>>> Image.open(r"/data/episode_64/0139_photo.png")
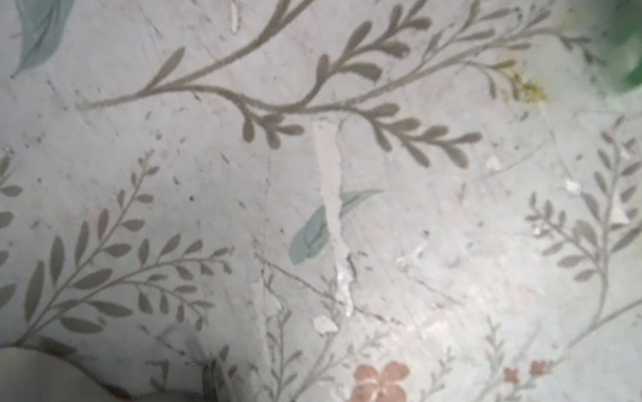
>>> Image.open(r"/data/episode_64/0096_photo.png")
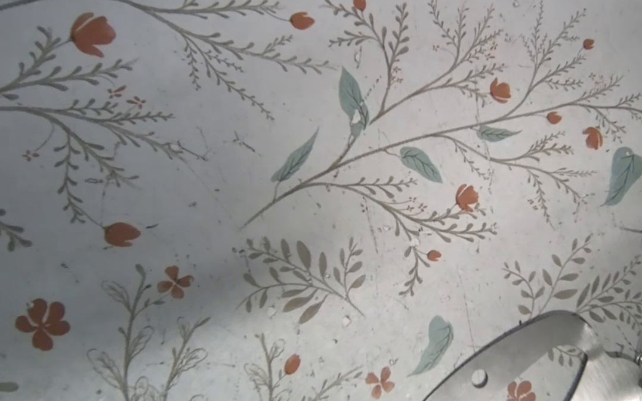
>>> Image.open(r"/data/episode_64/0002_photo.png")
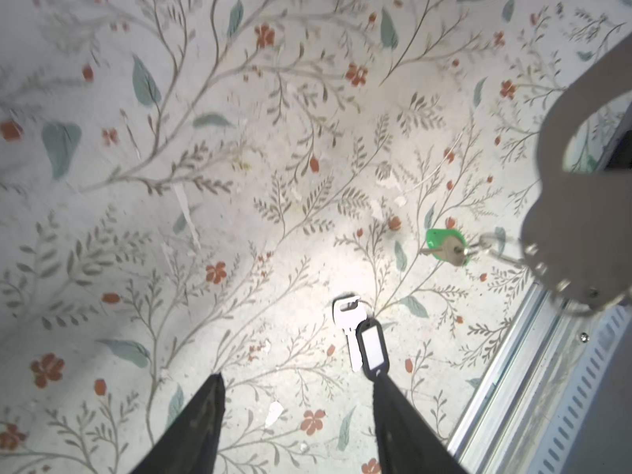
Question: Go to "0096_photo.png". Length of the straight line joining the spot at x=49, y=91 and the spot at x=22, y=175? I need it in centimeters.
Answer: 3.2 cm

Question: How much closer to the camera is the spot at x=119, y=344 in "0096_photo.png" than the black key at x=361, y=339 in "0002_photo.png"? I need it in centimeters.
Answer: 2.9 cm

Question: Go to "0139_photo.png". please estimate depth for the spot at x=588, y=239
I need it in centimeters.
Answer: 12.3 cm

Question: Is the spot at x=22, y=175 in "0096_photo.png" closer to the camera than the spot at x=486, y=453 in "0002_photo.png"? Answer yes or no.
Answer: yes

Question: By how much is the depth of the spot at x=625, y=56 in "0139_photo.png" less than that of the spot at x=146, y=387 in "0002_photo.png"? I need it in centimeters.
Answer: 3.9 cm

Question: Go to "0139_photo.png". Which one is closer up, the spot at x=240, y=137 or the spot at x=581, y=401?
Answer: the spot at x=240, y=137

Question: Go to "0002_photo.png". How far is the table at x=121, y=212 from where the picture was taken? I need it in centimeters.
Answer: 15.7 cm

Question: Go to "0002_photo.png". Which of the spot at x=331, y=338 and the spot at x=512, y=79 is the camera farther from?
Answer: the spot at x=512, y=79

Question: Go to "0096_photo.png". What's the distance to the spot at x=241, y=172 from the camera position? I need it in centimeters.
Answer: 18.4 cm

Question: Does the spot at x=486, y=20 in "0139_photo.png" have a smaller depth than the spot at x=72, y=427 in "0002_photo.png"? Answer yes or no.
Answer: yes

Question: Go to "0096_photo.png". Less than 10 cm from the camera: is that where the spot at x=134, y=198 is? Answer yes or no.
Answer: no

